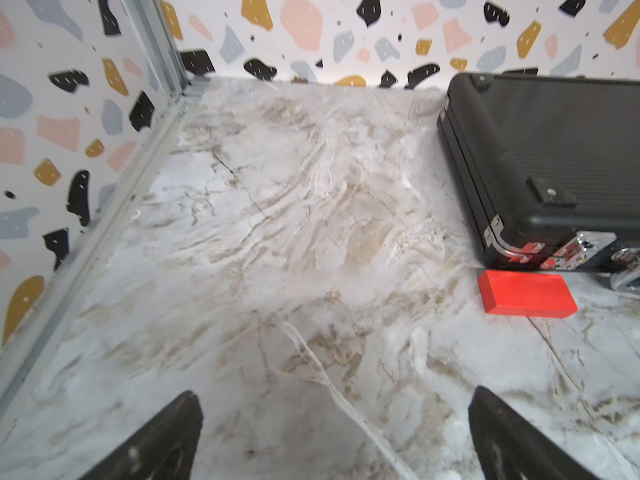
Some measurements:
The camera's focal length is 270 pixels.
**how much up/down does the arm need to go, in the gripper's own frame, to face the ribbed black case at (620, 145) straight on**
The ribbed black case is 2.3 inches up.

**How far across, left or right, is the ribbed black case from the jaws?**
Approximately 9.5 inches to the right.

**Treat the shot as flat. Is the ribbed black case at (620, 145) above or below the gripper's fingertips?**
The ribbed black case at (620, 145) appears above the gripper's fingertips in the shot.

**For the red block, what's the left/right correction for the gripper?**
Should be 5.5 inches to the right.

